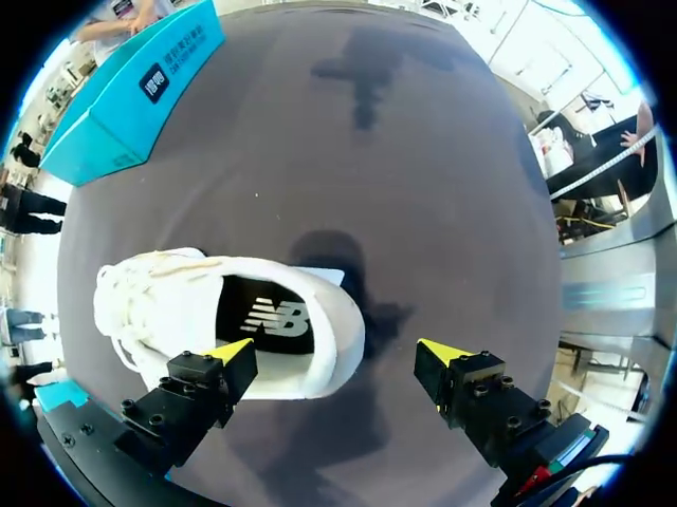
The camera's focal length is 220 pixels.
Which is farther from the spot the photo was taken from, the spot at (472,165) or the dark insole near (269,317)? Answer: the spot at (472,165)
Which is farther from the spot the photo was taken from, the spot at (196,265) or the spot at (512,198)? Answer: the spot at (512,198)
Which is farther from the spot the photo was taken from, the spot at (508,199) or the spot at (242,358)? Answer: the spot at (508,199)
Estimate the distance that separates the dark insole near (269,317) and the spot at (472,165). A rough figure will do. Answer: 295 millimetres
